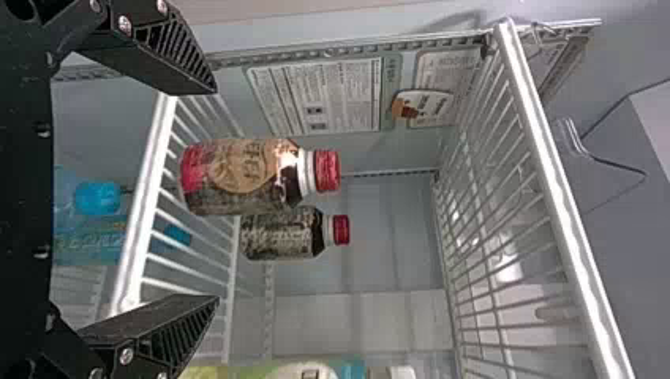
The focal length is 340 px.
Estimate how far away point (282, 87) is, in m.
0.378
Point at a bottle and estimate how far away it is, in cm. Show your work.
Location: (247, 177)
Edges: (180, 178), (338, 174)
Apparent size = √((338 − 180)² + (178 − 174)²) = 158 px
Actual size ≈ 12.6 cm
Distance from the camera = focal length × actual size / apparent size = 340 × 12.6 / 158 = 27.1 cm
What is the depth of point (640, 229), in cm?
40.0
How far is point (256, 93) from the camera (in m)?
0.386
